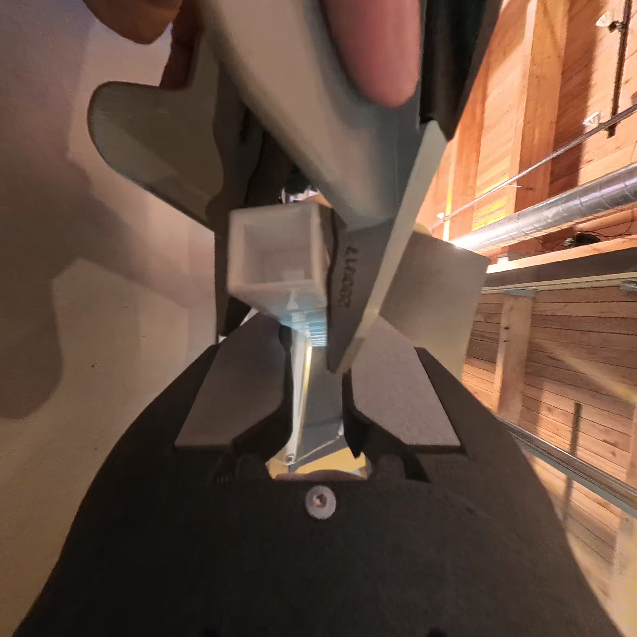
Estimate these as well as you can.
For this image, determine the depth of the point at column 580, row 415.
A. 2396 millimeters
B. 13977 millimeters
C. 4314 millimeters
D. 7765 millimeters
A
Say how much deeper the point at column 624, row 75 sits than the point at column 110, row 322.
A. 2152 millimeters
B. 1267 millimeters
A
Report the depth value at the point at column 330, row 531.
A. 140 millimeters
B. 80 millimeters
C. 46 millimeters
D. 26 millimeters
C
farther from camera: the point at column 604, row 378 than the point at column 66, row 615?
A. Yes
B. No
A
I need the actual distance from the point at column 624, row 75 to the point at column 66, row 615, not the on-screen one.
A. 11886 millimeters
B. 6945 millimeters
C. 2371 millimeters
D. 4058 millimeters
D
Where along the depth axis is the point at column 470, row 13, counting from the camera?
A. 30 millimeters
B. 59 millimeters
B
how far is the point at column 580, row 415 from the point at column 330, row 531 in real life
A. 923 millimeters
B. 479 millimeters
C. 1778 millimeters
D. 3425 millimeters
D
